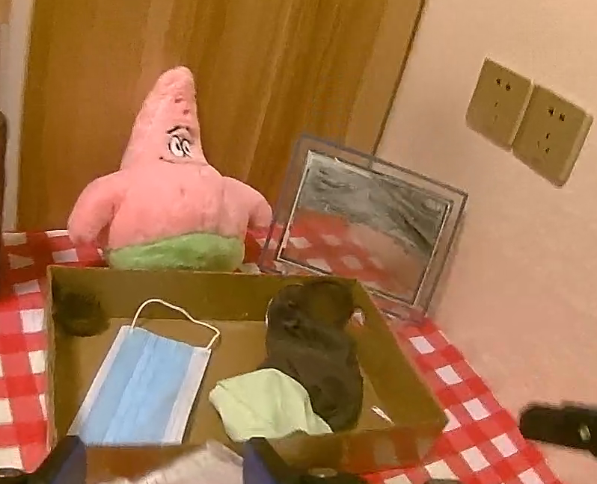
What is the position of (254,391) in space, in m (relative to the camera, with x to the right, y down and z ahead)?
(-0.035, 0.126, 0.462)

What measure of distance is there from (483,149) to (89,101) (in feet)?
1.584

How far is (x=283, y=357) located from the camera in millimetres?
505

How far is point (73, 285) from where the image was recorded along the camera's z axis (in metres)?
0.505

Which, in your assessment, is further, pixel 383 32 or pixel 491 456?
pixel 383 32

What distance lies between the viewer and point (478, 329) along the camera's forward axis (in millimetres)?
683

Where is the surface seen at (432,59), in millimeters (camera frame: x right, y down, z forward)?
(195, -256, 743)

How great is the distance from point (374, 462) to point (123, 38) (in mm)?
516

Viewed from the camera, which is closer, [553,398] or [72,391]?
[72,391]

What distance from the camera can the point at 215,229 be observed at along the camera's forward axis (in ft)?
1.914

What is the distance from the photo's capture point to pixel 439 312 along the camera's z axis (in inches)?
29.16

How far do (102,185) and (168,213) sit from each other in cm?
7.8

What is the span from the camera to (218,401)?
47.0cm

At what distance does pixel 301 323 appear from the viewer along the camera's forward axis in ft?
1.968

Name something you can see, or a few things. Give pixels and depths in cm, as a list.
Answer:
- light green cloth (265, 405): 44.7 cm
- dark scrunchie (83, 311): 51.3 cm
- blue face mask (145, 385): 47.7 cm
- black cloth (321, 355): 53.1 cm
- open cardboard box (403, 363): 54.5 cm
- pink starfish plush (171, 176): 56.7 cm

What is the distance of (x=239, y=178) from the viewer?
0.770 m

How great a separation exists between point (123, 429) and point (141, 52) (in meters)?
0.420
